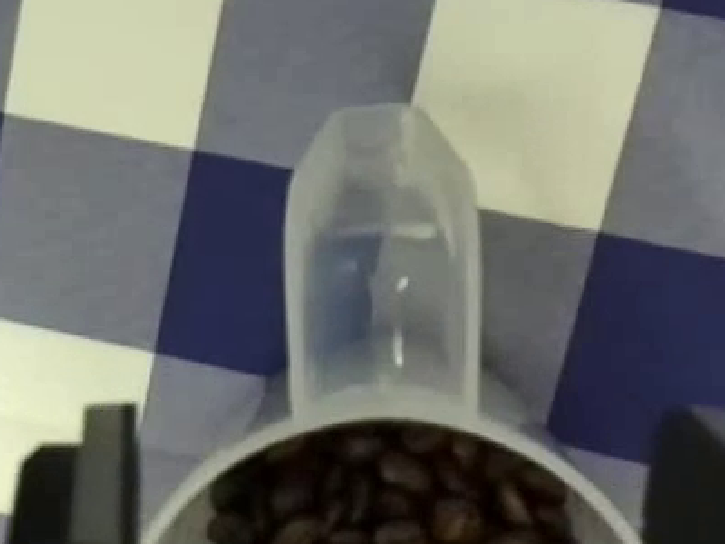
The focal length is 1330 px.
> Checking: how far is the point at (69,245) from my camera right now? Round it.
around 27 centimeters
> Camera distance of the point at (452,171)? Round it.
around 26 centimeters
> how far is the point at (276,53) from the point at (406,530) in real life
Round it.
around 10 centimeters
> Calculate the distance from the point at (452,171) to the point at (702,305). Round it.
around 5 centimeters
